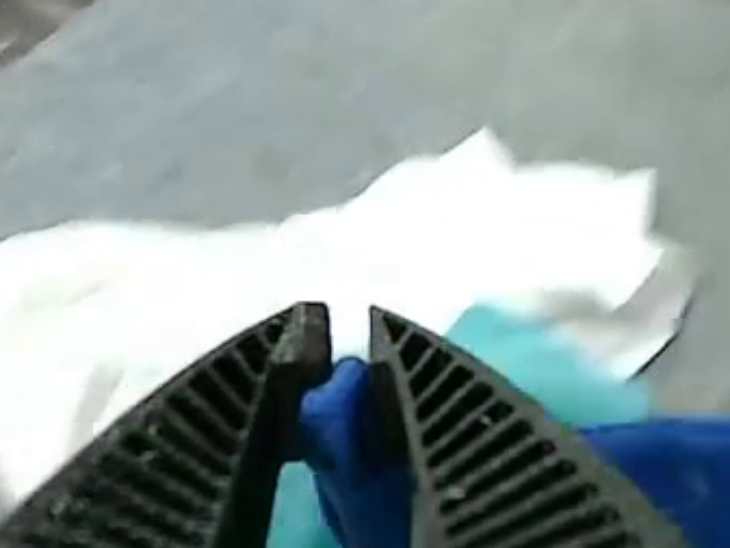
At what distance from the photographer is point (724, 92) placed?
18.60 inches

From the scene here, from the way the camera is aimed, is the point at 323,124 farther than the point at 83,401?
Yes

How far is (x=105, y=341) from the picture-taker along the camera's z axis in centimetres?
41.4

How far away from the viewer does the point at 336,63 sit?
526 millimetres

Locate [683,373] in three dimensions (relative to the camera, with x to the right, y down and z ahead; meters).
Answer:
(0.122, 0.038, 0.382)

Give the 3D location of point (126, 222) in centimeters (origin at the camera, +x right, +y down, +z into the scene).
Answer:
(-11.4, -2.5, 47.3)

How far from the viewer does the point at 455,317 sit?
1.323ft

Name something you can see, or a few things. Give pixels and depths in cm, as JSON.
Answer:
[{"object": "teal shirt", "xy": [549, 360], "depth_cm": 37.8}, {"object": "crumpled white shirt", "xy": [252, 269], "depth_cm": 43.7}]

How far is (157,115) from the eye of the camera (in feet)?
1.707

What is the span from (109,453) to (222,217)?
0.367 m

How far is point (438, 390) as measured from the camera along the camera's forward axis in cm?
11.7

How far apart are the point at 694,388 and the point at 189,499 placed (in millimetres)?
313

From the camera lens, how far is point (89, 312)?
426 mm

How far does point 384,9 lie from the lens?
55.3cm

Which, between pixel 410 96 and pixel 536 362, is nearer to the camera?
pixel 536 362

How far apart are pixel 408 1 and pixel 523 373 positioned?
26.7 cm

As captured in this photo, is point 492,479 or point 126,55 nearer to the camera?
point 492,479

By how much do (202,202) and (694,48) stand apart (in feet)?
0.857
